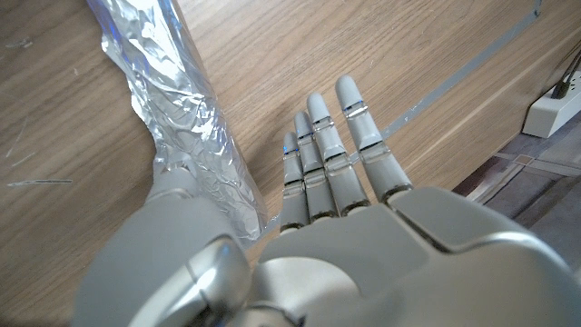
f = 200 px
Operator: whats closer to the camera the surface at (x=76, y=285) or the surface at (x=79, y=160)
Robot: surface at (x=79, y=160)
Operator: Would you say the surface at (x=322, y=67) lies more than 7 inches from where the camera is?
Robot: yes
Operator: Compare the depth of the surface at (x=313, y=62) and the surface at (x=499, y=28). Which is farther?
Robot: surface at (x=499, y=28)
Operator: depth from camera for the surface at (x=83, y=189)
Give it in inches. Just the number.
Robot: 7.2
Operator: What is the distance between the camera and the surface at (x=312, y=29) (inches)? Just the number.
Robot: 8.0
